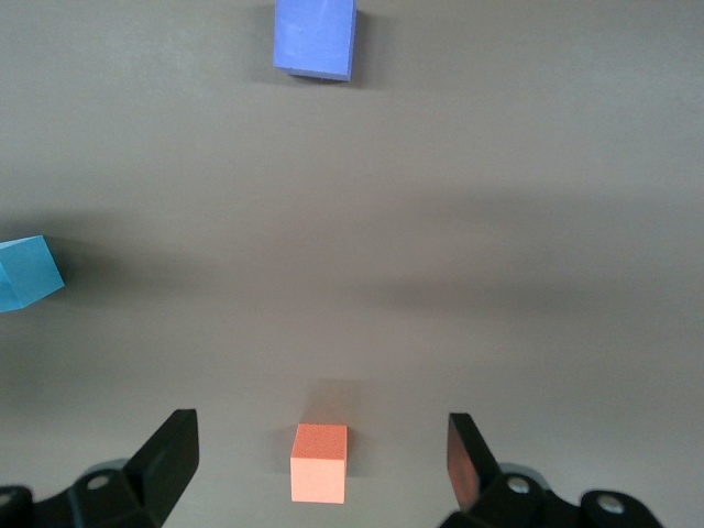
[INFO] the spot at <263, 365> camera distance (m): 0.499
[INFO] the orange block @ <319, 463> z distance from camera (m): 0.470
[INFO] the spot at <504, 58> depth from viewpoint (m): 0.387
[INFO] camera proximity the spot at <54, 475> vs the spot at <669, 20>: spot at <669, 20>
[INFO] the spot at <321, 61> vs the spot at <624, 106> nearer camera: spot at <321, 61>
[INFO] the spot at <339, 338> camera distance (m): 0.484
